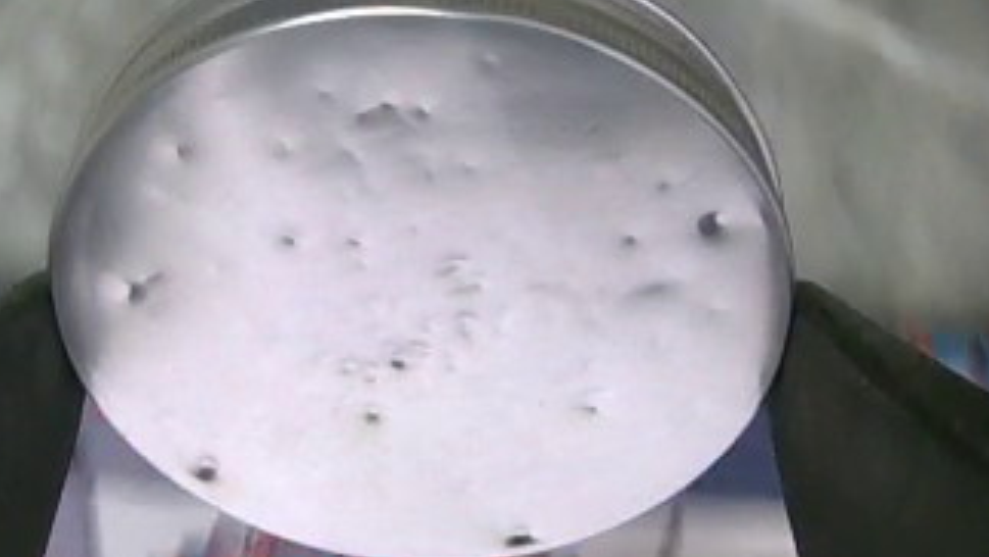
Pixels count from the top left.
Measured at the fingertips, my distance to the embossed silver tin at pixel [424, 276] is 0.014 m.
